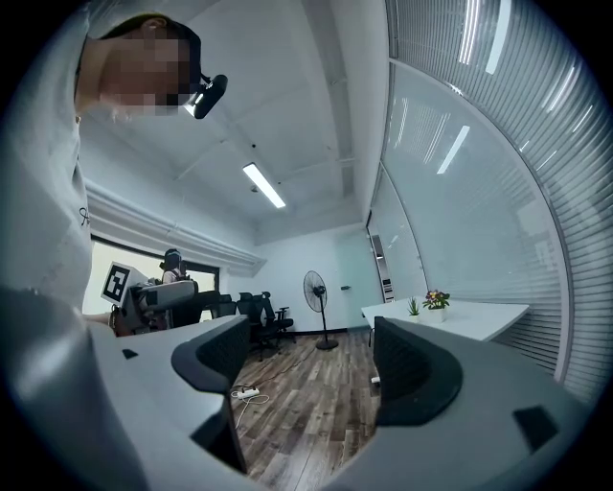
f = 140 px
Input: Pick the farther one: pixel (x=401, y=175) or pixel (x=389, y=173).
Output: Pixel (x=389, y=173).
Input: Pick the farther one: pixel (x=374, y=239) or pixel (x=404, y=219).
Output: Pixel (x=374, y=239).
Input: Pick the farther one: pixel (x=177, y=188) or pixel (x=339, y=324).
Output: Pixel (x=339, y=324).
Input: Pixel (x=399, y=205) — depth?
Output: Roughly 1.37m.
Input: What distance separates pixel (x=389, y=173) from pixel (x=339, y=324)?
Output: Roughly 3.00m.
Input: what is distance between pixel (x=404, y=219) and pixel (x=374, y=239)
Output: Roughly 1.99m.
